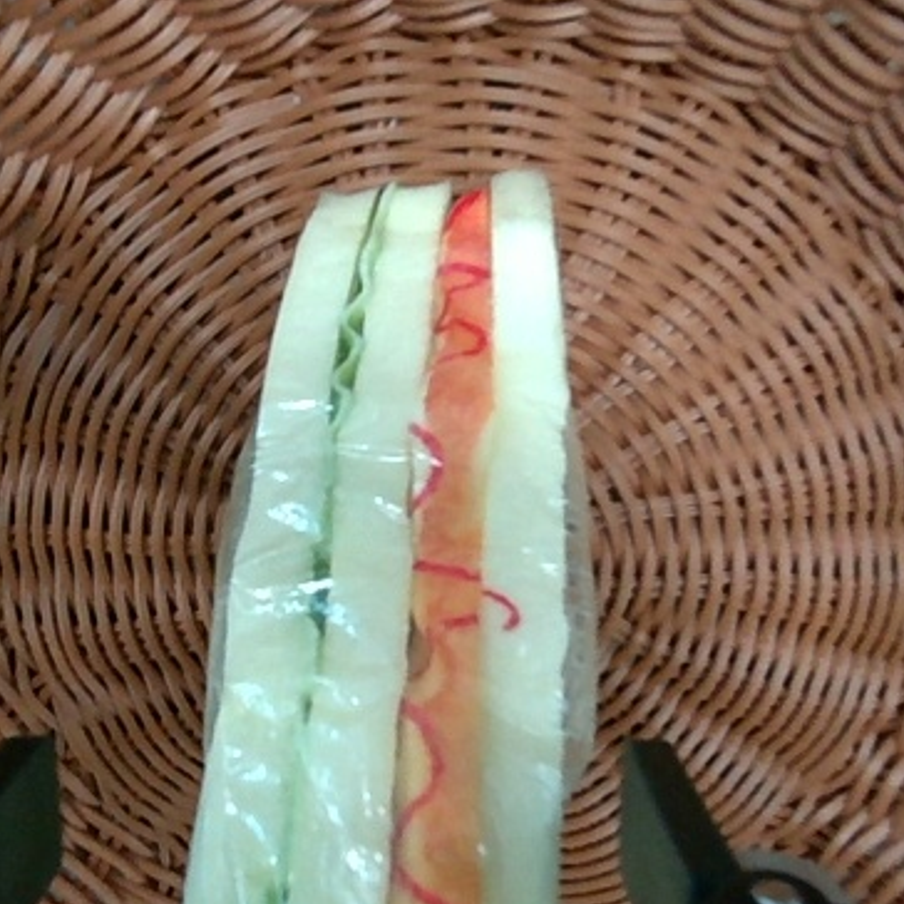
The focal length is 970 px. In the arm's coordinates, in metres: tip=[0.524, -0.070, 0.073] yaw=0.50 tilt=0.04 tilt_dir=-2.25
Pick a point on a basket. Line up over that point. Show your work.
Basket: at (877, 175)
Spot straight below the gripper: (347, 756)
Offset right in the image ≈ 0.103 m
Offset up in the image ≈ 0.099 m
Image right, in the arm's axes = (cos(yaw), sin(yaw)) = (cos(0.50), sin(0.50)) = (0.878, 0.479)
Image up, in the arm's axes = (-sin(yaw), cos(yaw)) = (-0.479, 0.878)
Move = offset right × image right + offset up × image up = 0.103 × (0.878, 0.479) + 0.099 × (-0.479, 0.878) = (0.043, 0.136) m
Target = tip + move = (0.524, -0.070) + (0.043, 0.136) = (0.567, 0.066) m
Length of the move = √(0.043² + 0.136²) = 0.143 m
Already lined up (within 0.02 m)? 0.143 ≥ 0.02, so no
